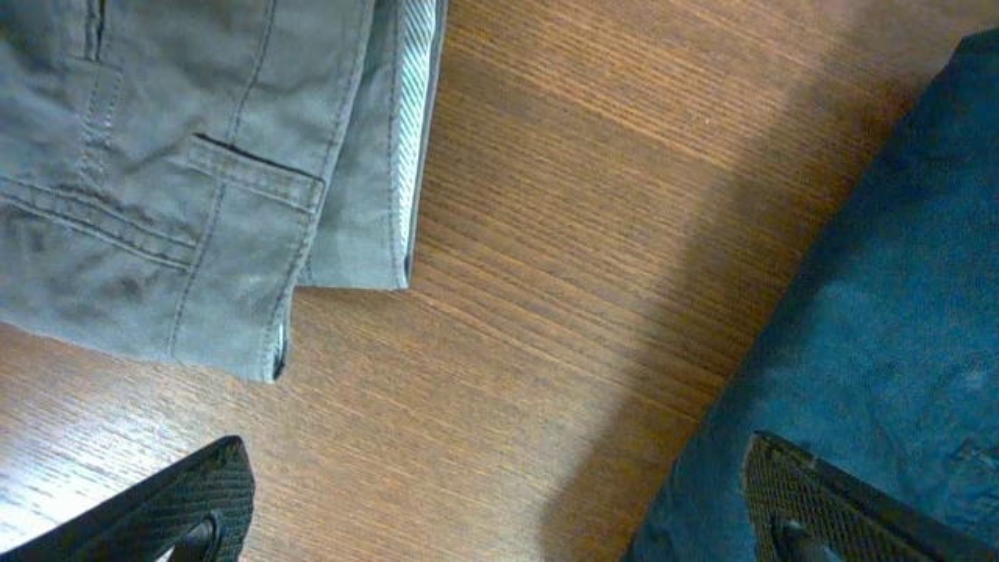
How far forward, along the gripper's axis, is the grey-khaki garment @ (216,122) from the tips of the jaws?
106 millimeters.
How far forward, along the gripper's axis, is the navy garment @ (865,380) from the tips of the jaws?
72 millimeters.
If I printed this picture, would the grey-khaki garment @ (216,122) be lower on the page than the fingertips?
No.
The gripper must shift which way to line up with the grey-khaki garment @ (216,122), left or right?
Left.
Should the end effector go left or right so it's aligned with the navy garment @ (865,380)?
Right.
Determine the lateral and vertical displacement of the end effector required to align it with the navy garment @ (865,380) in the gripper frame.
128 millimeters right and 36 millimeters down.
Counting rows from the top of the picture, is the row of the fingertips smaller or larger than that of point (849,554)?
Smaller.
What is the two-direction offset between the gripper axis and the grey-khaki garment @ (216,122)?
96 millimeters left and 46 millimeters up.
